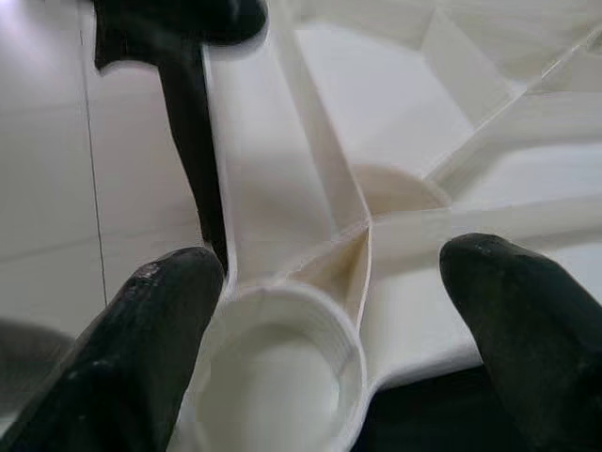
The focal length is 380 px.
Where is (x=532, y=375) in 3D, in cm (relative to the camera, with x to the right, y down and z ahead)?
(4.1, 2.8, 6.8)

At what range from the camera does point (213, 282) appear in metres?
0.10

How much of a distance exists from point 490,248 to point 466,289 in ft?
0.04

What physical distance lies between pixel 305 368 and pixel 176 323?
73mm

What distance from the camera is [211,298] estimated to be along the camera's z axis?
9.7 cm

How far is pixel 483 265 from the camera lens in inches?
3.28

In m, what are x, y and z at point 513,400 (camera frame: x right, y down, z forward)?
(0.042, 0.036, 0.076)

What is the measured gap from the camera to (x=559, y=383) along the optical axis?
2.40 inches

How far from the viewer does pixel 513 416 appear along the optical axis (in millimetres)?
77

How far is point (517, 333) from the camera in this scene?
0.07m

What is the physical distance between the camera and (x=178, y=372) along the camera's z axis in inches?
2.94

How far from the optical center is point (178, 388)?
0.246ft

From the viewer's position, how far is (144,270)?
80 mm

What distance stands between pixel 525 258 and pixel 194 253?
74 millimetres

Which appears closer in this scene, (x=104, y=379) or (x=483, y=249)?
(x=104, y=379)

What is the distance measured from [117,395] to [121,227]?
0.87 m

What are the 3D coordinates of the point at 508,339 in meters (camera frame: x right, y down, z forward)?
(0.041, 0.023, 0.075)

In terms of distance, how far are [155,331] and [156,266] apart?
21 millimetres
